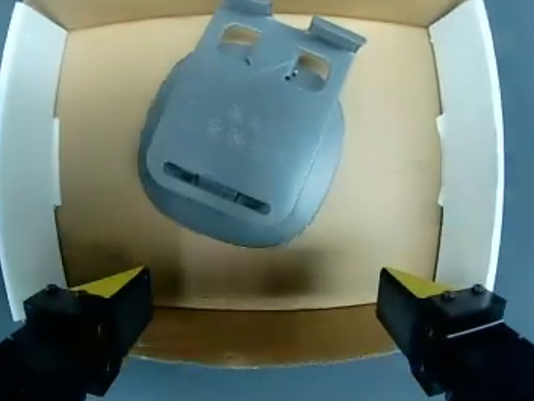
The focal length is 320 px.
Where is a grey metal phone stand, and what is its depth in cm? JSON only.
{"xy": [244, 146], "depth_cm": 11.6}
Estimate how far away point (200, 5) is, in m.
0.132
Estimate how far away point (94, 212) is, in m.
0.139
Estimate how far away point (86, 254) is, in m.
0.138
